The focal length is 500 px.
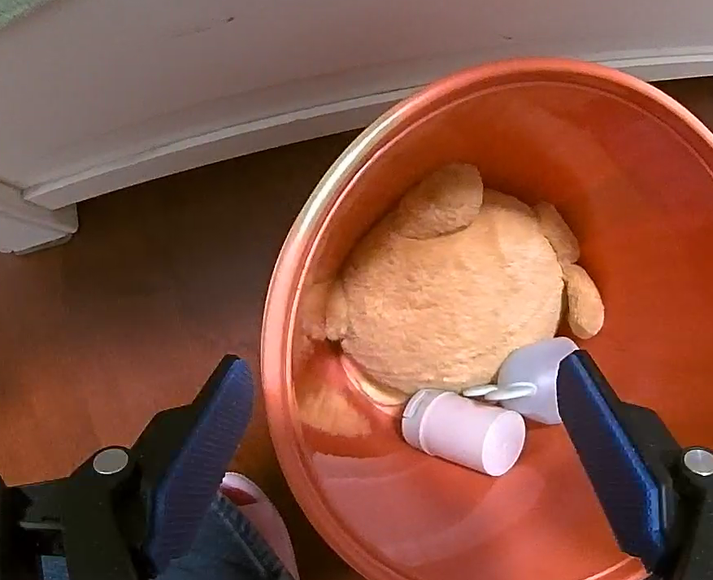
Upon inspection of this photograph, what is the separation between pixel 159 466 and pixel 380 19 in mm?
220

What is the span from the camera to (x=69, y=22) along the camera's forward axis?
0.497 ft

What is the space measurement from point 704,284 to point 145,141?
349 mm

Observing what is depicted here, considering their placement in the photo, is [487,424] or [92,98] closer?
[92,98]

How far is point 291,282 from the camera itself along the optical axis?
16.1 centimetres

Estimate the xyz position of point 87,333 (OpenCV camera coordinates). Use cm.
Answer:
(-24.4, 4.4, 40.6)

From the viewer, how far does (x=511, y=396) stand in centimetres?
29.5

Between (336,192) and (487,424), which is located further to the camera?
(487,424)

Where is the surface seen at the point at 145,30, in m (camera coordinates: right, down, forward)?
(-0.092, -0.105, 0.177)

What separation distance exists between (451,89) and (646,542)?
0.15m

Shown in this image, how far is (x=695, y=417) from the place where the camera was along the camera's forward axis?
22.1cm

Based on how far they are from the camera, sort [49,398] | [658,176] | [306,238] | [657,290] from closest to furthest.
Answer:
[306,238] → [658,176] → [657,290] → [49,398]

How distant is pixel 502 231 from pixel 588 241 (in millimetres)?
67

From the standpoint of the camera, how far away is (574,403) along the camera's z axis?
99 mm

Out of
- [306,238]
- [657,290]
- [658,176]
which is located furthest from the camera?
[657,290]

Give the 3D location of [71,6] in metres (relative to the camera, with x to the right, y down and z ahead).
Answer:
(-0.111, -0.100, 0.142)

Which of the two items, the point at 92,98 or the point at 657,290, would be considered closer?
the point at 92,98

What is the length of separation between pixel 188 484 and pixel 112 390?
0.38 metres

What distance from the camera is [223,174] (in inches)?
16.30

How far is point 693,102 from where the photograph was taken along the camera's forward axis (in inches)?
17.17

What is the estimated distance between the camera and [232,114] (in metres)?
0.29

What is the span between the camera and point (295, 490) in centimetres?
16.0

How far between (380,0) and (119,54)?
4.82 inches
